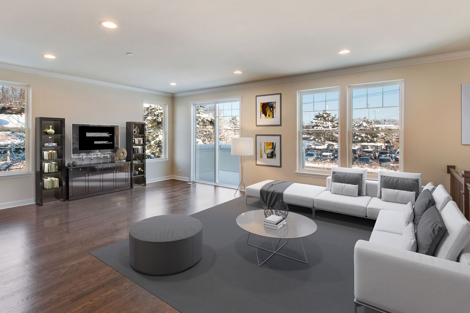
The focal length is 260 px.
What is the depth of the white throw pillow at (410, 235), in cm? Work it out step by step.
Endpoints: (410, 222), (410, 251)
Actual span ~ 23.9 cm
Span in the image = 251 - 222 = 29 px
Distance = focal length * actual span / span in the image = 260 * 23.9 / 29 = 214.3 cm
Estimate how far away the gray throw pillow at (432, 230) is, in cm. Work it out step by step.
Endpoints: (438, 210), (417, 252)
Actual span ~ 35.2 cm
Span in the image = sqrt((438 - 417)**2 + (252 - 210)**2) = 47 px
Distance = focal length * actual span / span in the image = 260 * 35.2 / 47 = 194.7 cm
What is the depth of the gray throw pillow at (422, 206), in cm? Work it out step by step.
Endpoints: (427, 189), (415, 227)
Actual span ~ 41.5 cm
Span in the image = sqrt((427 - 415)**2 + (227 - 189)**2) = 40 px
Distance = focal length * actual span / span in the image = 260 * 41.5 / 40 = 269.8 cm
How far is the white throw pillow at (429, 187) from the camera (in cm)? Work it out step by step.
Endpoints: (423, 186), (435, 189)
Actual span ~ 15.3 cm
Span in the image = sqrt((435 - 423)**2 + (189 - 186)**2) = 12 px
Distance = focal length * actual span / span in the image = 260 * 15.3 / 12 = 331.5 cm
